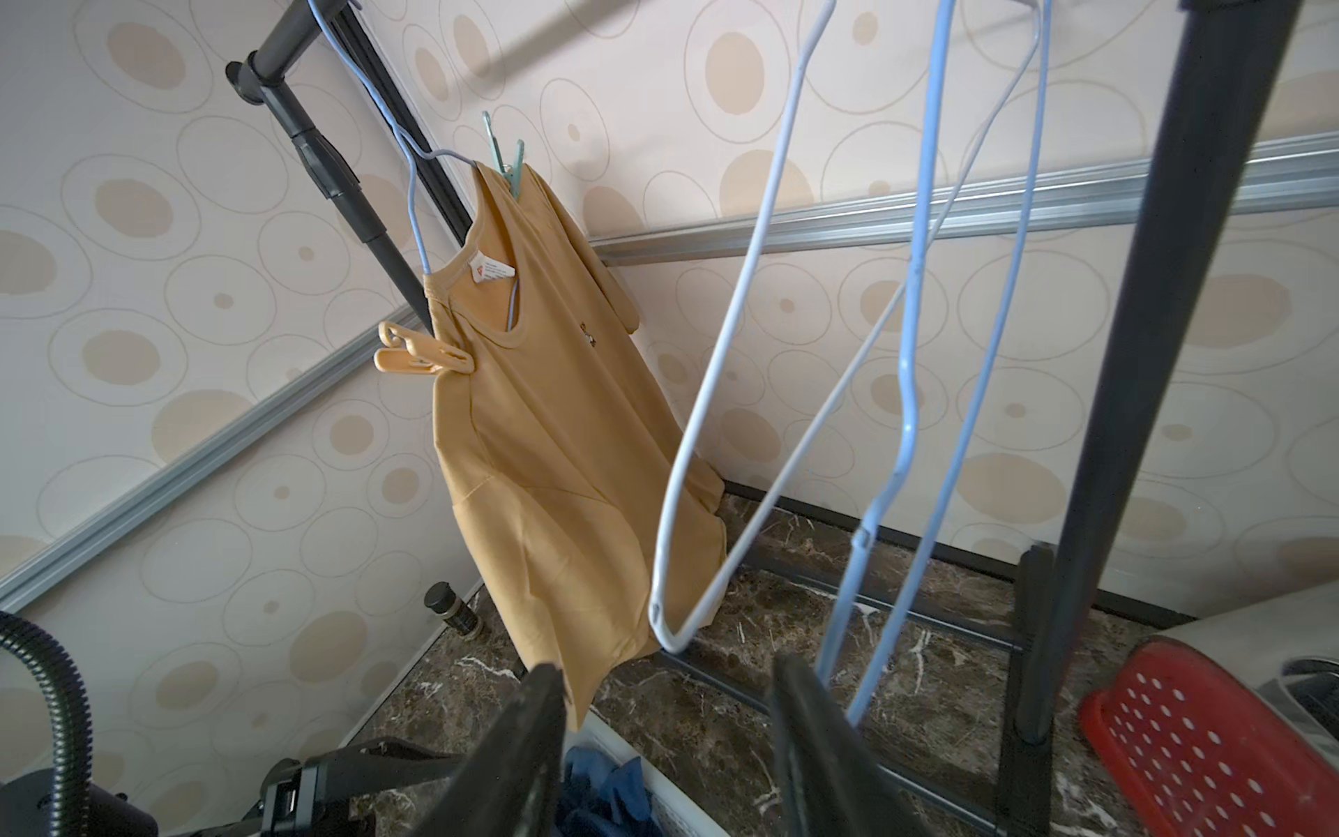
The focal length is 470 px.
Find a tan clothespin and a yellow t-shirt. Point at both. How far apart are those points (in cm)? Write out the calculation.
Tan clothespin: at (415, 353), depth ~ 26.5 cm
Yellow t-shirt: at (541, 425), depth ~ 34.6 cm
Offset across the image ~ 6.4 cm
Depth offset = 34.6 - 26.5 = 8.1 cm
Distance = sqrt(offset across the image**2 + depth offset**2) = sqrt(6.4**2 + 8.1**2) = 10.3 cm
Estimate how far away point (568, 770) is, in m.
0.496
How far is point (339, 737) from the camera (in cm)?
76.8
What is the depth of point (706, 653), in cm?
61.7
